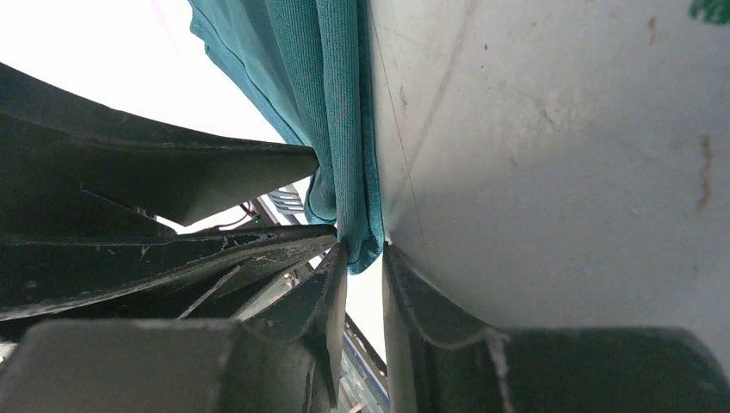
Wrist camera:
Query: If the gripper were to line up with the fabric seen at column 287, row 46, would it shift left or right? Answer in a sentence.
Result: To reach the fabric, the hand has to go left.
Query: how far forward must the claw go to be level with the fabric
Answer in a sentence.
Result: Depth-wise, along the approach, the fabric lies in front of the fingers by 1.1 inches.
